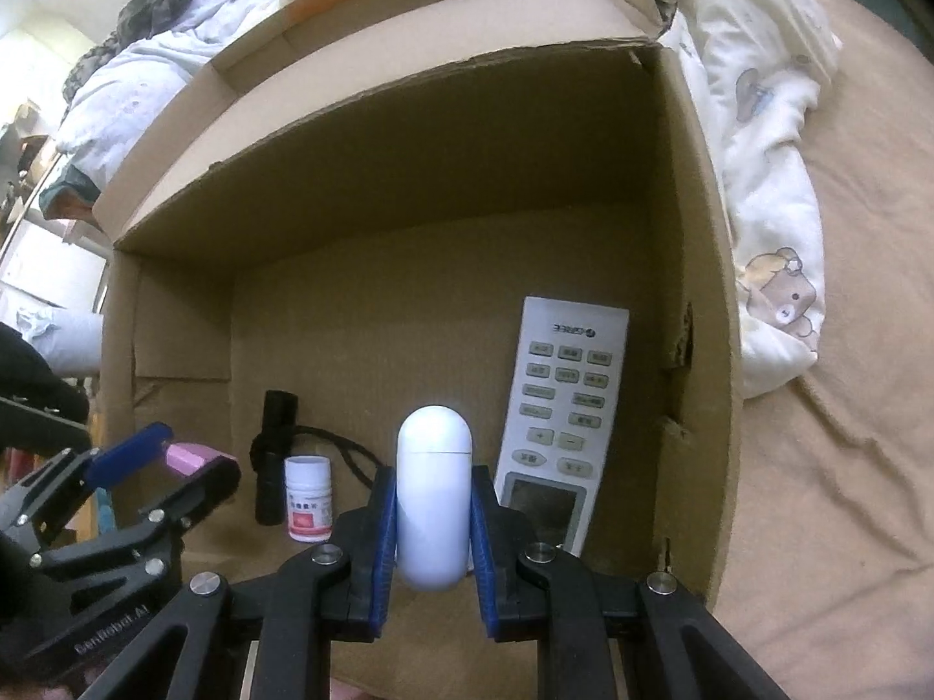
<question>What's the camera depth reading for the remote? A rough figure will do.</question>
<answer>154 millimeters</answer>
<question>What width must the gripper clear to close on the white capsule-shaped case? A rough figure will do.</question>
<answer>20 millimeters</answer>
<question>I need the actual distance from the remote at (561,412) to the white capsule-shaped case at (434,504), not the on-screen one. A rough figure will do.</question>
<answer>74 millimeters</answer>
